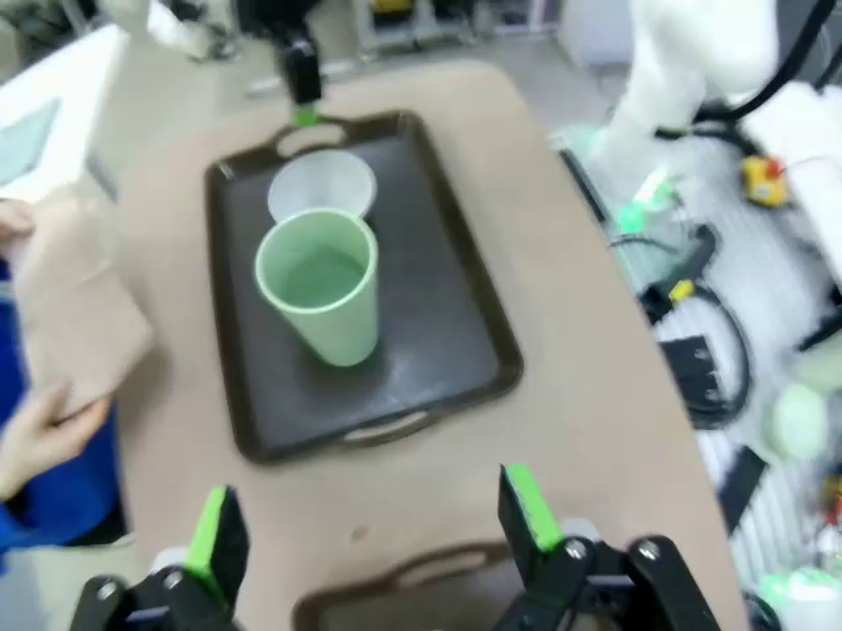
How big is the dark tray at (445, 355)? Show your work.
True span ≈ 28.5 cm
Edge pixels: (216, 311), (480, 254)
Span in pixels = sqrt((480 - 216)^2 + (311 - 254)^2) = 270 px
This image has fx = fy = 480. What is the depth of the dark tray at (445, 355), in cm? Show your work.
Distance from the camera = focal length * true span / span in pixels = 480 * 28.5 / 270 = 50.7 cm
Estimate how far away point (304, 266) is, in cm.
39.6
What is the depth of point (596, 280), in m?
0.51
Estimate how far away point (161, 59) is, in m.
2.01
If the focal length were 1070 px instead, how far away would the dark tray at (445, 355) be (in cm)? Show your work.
Distance from the camera = focal length * true span / span in pixels = 1070 * 28.5 / 270 = 112.9 cm
